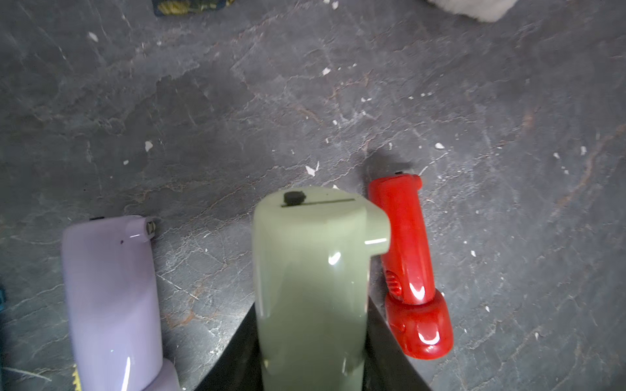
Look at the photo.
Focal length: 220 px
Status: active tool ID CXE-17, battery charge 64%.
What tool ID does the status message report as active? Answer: The status message reports the active tool ID as CXE-17.
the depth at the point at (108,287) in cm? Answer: around 11.7 cm
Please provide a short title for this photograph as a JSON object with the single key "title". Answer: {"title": "Pale Green, Red and Purple Objects with a Dark Veined Surface"}
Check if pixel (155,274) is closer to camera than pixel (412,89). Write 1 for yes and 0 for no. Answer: 1
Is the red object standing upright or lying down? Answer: The red object is lying down.
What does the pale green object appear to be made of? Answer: It appears to be made of smooth, glossy plastic.
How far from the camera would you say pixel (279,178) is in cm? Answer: around 16.9 cm
